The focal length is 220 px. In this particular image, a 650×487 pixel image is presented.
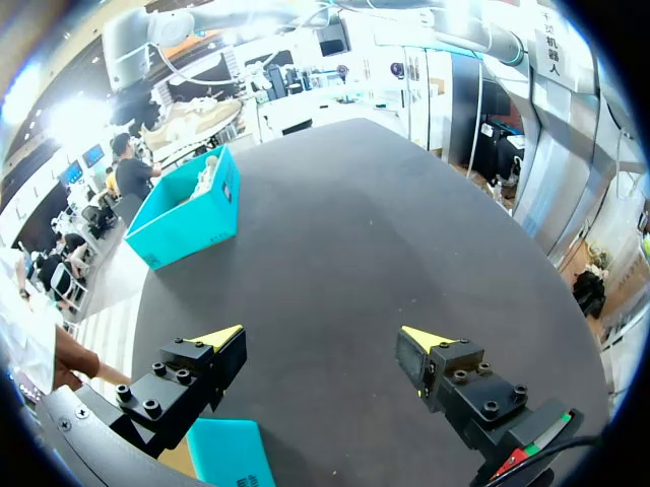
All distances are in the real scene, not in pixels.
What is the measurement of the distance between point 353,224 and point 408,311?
0.217m

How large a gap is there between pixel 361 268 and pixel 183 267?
0.432 metres

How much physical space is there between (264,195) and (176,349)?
1.889 ft

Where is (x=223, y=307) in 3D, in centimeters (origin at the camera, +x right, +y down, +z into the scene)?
(-18.7, 11.3, 36.7)

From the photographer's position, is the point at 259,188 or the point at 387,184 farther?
the point at 259,188

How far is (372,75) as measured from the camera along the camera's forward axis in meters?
3.488

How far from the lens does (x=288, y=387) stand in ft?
0.848

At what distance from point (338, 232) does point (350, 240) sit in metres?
0.035

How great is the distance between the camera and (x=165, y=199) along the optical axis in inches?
24.65

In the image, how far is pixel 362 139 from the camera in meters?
0.747

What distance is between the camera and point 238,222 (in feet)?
1.744

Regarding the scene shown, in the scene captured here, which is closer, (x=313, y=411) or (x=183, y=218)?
(x=313, y=411)

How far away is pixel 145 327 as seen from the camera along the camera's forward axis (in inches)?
14.12

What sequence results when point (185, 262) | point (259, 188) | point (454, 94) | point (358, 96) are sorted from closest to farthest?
point (185, 262)
point (259, 188)
point (454, 94)
point (358, 96)

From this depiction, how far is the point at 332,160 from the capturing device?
657mm

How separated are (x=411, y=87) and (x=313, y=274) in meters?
2.580

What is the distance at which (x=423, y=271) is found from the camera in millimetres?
341

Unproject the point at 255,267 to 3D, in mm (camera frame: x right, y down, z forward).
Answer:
(-136, 38, 419)

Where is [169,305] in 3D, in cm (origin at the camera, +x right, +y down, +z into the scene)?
(-35.5, 13.3, 39.1)

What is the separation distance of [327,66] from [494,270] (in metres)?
5.615

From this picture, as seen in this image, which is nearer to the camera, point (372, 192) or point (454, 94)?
point (372, 192)

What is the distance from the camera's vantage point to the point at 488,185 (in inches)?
60.02

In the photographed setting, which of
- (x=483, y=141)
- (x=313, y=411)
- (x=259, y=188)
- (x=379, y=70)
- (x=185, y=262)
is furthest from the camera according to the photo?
(x=379, y=70)
